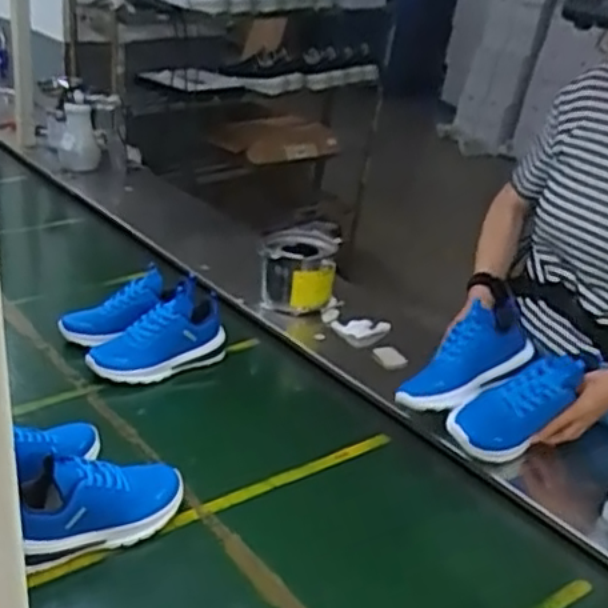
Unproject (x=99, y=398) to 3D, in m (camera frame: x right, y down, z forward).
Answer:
(-0.337, 0.154, 1.257)

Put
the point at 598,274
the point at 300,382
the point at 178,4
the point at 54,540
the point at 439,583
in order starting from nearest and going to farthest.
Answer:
the point at 54,540 → the point at 439,583 → the point at 598,274 → the point at 300,382 → the point at 178,4

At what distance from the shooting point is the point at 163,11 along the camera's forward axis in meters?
2.46

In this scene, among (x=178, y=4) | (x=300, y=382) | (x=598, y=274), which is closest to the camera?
(x=598, y=274)

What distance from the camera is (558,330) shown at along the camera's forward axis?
4.398 feet

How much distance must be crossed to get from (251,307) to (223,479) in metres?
0.52

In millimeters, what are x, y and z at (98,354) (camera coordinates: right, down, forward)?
(-352, 84, 1311)

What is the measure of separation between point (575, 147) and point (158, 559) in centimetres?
89.8

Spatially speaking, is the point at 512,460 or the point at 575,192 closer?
the point at 512,460

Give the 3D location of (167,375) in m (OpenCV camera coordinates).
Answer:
(-0.236, 0.123, 1.336)

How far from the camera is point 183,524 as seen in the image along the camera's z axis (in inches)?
39.37

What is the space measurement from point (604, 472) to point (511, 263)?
0.41 metres

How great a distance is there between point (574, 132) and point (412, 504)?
62.3 centimetres

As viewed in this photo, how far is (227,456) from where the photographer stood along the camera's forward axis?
1180 mm

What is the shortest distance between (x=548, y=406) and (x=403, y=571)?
1.046 feet

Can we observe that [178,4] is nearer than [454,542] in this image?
No

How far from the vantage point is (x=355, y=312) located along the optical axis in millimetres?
1577

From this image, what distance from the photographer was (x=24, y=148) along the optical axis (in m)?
2.37

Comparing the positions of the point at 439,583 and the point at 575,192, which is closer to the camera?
the point at 439,583

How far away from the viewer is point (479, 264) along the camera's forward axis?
141.7 centimetres

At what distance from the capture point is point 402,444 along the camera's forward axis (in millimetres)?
1248

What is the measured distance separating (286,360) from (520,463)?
1.561 feet

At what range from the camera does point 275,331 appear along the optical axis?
152.6 cm
